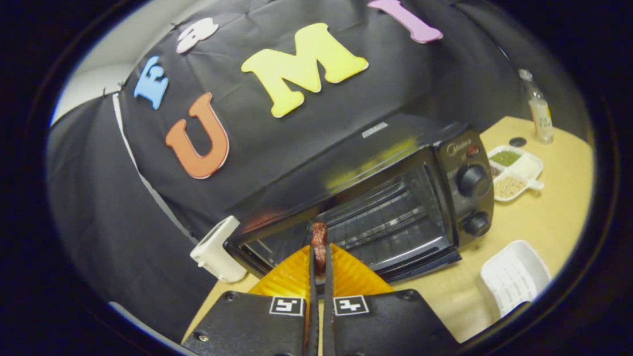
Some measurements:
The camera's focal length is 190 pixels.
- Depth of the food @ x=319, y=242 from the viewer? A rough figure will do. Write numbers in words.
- Fourteen centimetres.
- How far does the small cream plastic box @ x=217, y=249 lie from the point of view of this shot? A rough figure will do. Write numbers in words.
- Forty-two centimetres.
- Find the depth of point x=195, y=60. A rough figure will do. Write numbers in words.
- Forty-nine centimetres.
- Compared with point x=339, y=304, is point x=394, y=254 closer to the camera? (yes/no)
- No.
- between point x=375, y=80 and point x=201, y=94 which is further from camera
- Point x=201, y=94.
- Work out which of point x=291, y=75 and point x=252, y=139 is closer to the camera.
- Point x=291, y=75.
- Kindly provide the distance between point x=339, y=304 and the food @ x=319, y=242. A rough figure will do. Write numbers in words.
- Eight centimetres.
